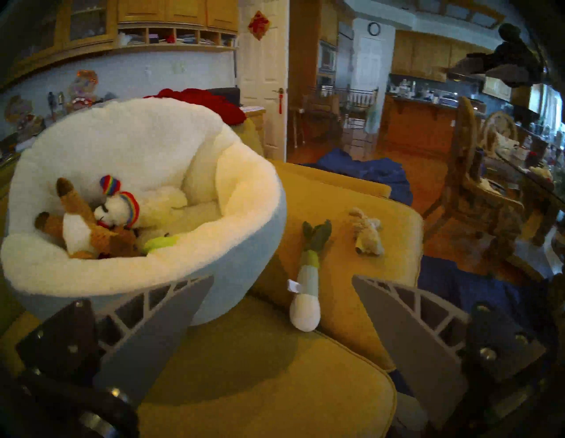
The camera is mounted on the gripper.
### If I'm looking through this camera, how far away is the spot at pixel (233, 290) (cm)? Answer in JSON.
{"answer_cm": 25.2}

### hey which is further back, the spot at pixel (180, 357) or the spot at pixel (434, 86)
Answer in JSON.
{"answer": "spot at pixel (434, 86)"}

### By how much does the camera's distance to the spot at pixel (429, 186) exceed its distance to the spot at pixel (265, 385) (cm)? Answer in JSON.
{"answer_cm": 222.3}

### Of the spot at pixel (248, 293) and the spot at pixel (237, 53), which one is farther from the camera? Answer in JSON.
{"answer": "spot at pixel (237, 53)"}

